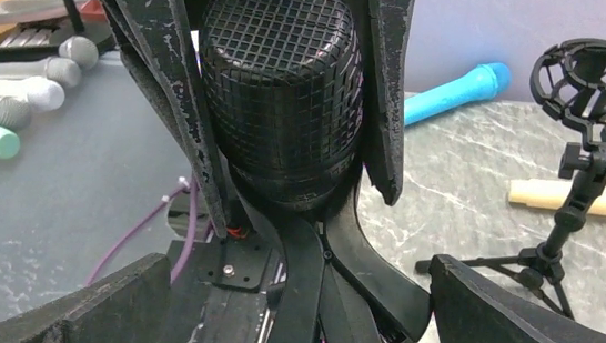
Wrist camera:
the surface at (242, 104) to the surface at (215, 285) straight line ... 42.1 cm.
farther from camera (the surface at (480, 153) vs the surface at (576, 49)) ... The surface at (480, 153).
estimated 3D distance, the surface at (235, 275) to the surface at (576, 49) ... 37.8 cm.
the surface at (56, 331) vs the surface at (215, 285) farther ... The surface at (215, 285).
larger camera distance the surface at (121, 208) or the surface at (242, 104) ... The surface at (121, 208).
